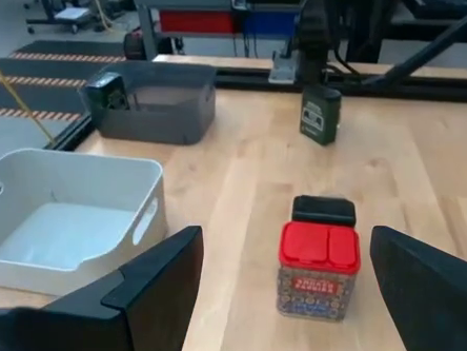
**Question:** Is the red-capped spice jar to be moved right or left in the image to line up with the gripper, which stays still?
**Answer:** left

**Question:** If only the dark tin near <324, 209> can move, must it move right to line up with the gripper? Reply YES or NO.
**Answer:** NO.

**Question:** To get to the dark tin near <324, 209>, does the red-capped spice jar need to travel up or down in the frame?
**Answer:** up

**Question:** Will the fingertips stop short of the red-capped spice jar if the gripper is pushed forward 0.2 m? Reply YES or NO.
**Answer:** NO.

